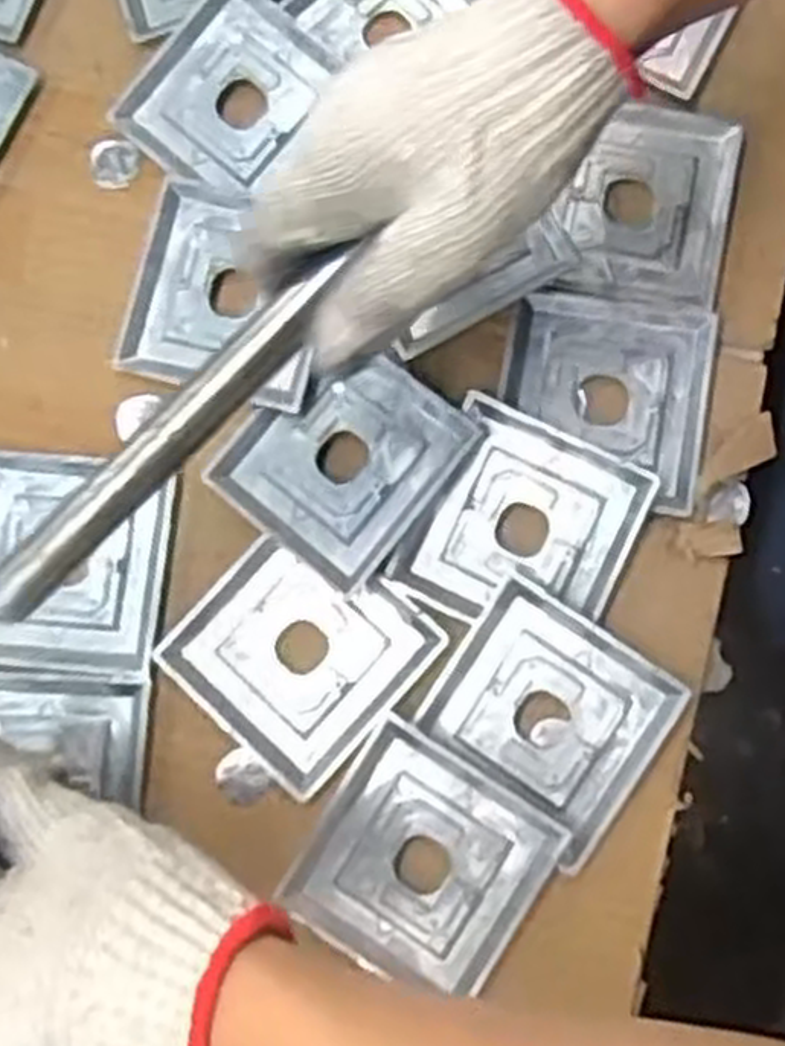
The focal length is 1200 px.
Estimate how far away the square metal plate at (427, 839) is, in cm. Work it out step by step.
Opposite edges: (486, 771), (361, 965)
Physical span ≈ 9.4 cm
Span in pixels = √((486 − 361)² + (965 − 771)²) = 231 px
Depth = focal length × physical span / span in pixels = 1200 × 9.4 / 231 = 48.8 cm
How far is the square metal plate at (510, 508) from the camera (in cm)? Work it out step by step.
Opposite edges: (436, 502), (618, 587)
Physical span ≈ 8.5 cm
Span in pixels = √((618 − 436)² + (587 − 502)²) = 201 px
Depth = focal length × physical span / span in pixels = 1200 × 8.5 / 201 = 50.7 cm
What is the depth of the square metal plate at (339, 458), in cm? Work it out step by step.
Opposite edges: (414, 376), (275, 542)
Physical span ≈ 9.2 cm
Span in pixels = √((414 − 275)² + (542 − 376)²) = 217 px
Depth = focal length × physical span / span in pixels = 1200 × 9.2 / 217 = 50.9 cm
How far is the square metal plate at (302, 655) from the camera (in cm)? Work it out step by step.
Opposite edges: (391, 589), (241, 748)
Physical span ≈ 9.2 cm
Span in pixels = √((391 − 241)² + (748 − 589)²) = 219 px
Depth = focal length × physical span / span in pixels = 1200 × 9.2 / 219 = 50.4 cm
